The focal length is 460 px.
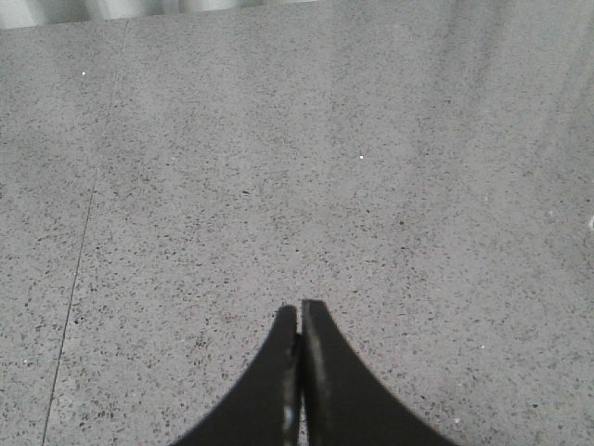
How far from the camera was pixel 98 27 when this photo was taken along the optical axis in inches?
23.19

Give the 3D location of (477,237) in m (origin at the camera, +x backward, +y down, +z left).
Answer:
(-0.339, 0.019, -0.135)

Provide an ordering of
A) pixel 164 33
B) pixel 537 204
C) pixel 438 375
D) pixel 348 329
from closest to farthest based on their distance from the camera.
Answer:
pixel 438 375 < pixel 348 329 < pixel 537 204 < pixel 164 33

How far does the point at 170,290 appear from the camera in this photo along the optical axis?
12.21 inches

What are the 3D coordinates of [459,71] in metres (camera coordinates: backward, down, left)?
(-0.502, -0.154, -0.181)

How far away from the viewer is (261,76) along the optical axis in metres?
0.501

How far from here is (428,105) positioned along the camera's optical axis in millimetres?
458

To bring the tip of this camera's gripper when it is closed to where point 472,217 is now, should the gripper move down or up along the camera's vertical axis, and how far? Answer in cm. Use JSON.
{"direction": "up", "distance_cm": 2.8}

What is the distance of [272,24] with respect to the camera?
1.928 ft

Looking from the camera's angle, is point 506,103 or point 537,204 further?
point 506,103

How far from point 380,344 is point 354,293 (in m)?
0.039

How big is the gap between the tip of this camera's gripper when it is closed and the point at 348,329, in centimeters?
17.9

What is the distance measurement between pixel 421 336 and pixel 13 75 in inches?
19.87

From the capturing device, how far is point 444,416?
0.251 metres

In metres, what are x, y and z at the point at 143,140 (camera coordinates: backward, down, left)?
(-0.426, -0.066, 0.140)

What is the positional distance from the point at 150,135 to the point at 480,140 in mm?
304

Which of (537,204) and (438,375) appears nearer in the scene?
(438,375)

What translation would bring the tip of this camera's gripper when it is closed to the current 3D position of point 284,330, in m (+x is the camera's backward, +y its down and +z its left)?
(0.019, -0.007, 0.005)

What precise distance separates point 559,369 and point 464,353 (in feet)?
0.175

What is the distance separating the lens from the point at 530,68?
1.651ft

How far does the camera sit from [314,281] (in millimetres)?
314

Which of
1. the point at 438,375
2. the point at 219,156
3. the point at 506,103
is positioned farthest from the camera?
the point at 506,103

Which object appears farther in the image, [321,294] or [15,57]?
[15,57]

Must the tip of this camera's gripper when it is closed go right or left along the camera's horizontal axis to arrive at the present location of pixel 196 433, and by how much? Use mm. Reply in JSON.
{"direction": "left", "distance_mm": 17}

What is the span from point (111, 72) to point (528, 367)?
483 millimetres

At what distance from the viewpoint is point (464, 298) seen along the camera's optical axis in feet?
0.991

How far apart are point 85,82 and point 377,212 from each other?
35.2 cm
